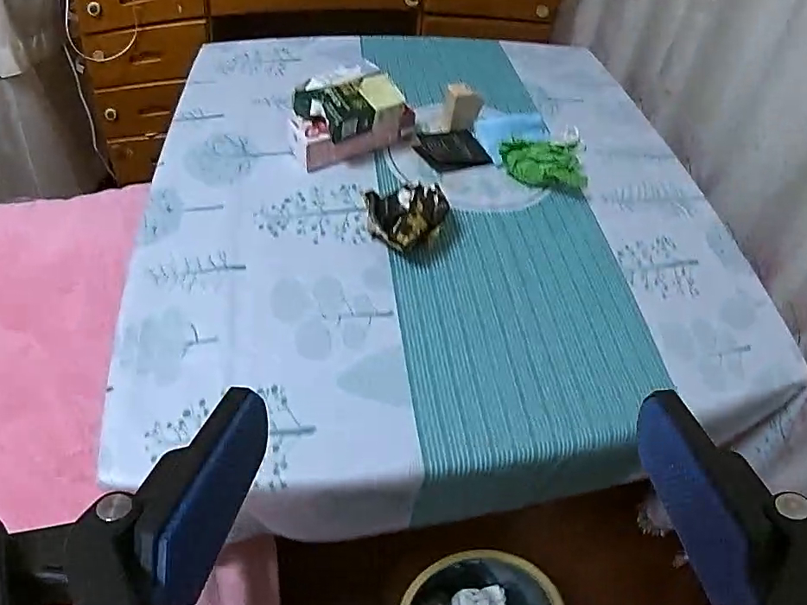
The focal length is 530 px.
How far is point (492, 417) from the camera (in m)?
0.47
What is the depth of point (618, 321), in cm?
56.5
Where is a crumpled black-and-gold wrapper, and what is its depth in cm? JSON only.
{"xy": [408, 214], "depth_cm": 58.0}
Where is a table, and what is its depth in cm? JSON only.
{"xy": [516, 359], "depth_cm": 51.6}
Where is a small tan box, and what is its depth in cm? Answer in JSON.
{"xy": [461, 106], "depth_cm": 72.0}
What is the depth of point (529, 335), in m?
0.54
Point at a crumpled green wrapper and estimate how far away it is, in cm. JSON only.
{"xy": [543, 162], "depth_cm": 69.8}
